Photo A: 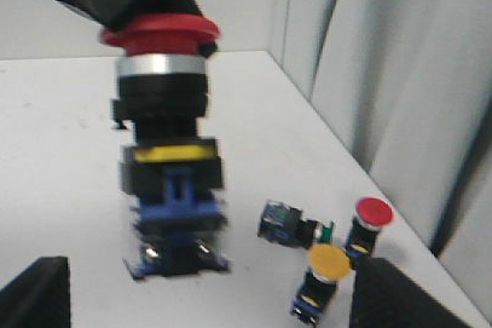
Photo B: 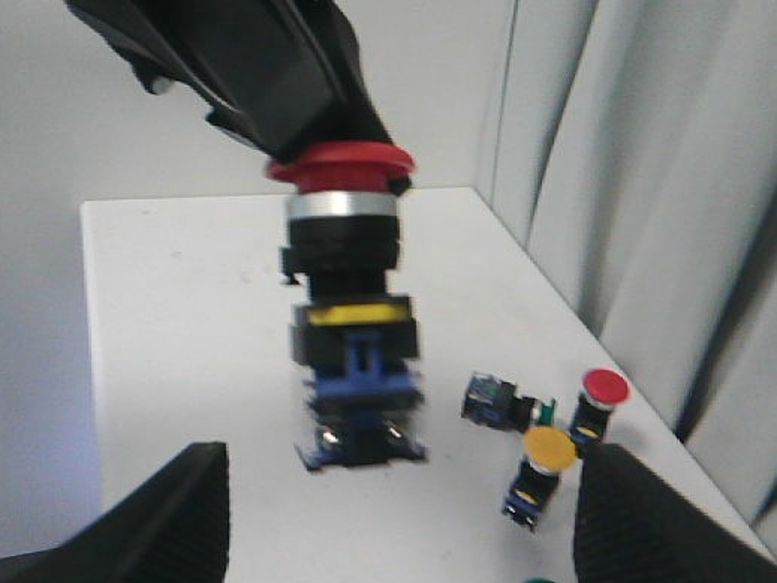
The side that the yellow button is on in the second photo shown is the right.
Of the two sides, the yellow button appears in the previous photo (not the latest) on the right.
